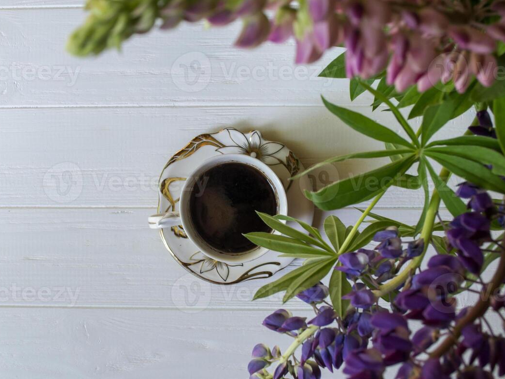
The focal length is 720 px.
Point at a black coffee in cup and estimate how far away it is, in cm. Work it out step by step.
Pixel: (231, 206)
Opposite edges: (214, 248), (248, 165)
Apparent size = sqrt((248 - 214)^2 + (248 - 165)^2) = 90 px
Physical size ≈ 7.6 cm
Distance from the camera = focal length * physical size / apparent size = 720 * 7.6 / 90 = 60.8 cm
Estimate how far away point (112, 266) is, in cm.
67.2
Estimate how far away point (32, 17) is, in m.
0.664
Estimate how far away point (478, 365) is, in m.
0.331
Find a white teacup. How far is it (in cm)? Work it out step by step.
Pixel: (196, 187)
Opposite edges: (150, 227), (277, 176)
Apparent size = sqrt((277 - 150)^2 + (227 - 176)^2) = 137 px
Physical size ≈ 11.4 cm
Distance from the camera = focal length * physical size / apparent size = 720 * 11.4 / 137 = 59.9 cm
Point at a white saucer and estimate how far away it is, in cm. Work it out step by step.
Pixel: (185, 170)
Opposite edges: (200, 277), (256, 130)
Apparent size = sqrt((256 - 200)^2 + (277 - 130)^2) = 157 px
Physical size ≈ 13.8 cm
Distance from the camera = focal length * physical size / apparent size = 720 * 13.8 / 157 = 63.3 cm
